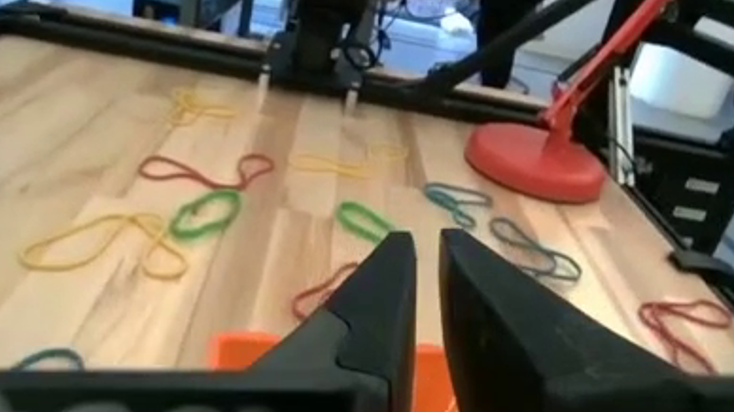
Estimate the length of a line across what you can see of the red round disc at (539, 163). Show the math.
Actual span: about 14.0 cm
Edges: (470, 140), (601, 184)
Span in pixels = sqrt((601 - 470)^2 + (184 - 140)^2) = 138 px
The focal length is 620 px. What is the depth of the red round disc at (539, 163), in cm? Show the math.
Distance from the camera = focal length * actual span / span in pixels = 620 * 14.0 / 138 = 62.9 cm
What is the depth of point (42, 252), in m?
0.373
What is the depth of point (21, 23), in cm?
72.4
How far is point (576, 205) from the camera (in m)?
0.609
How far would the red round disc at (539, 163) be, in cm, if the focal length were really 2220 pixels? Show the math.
Distance from the camera = focal length * actual span / span in pixels = 2220 * 14.0 / 138 = 225.2 cm
